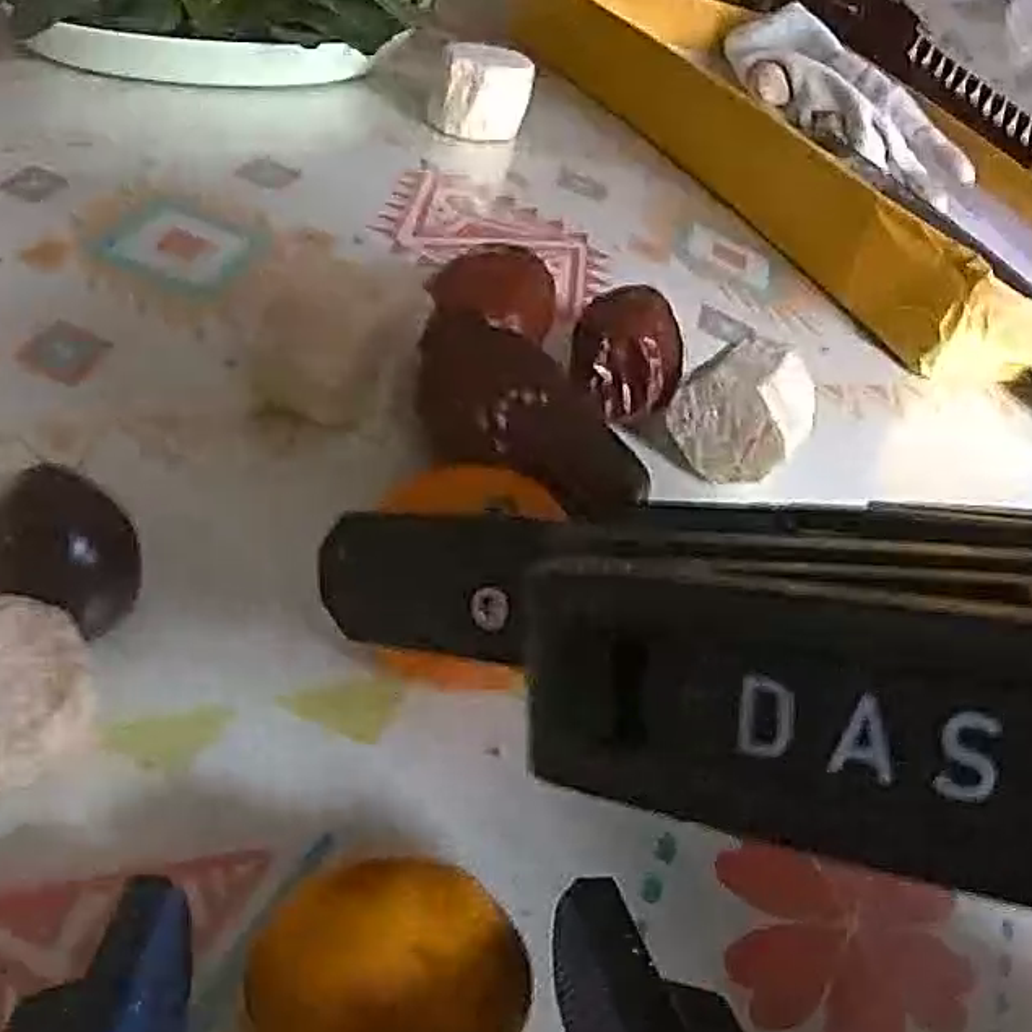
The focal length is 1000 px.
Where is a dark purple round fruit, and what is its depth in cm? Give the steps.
Location: (49, 542)
Opposite edges: (37, 600), (96, 486)
Apparent size = √((96 - 37)² + (600 - 486)²) = 128 px
Physical size ≈ 1.9 cm
Depth = focal length · physical size / apparent size = 1000 · 1.9 / 128 = 14.8 cm
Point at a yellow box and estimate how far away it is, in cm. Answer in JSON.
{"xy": [636, 43], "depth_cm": 34.7}
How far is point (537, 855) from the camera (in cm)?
14.4
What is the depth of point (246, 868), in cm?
13.4
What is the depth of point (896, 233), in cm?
26.3
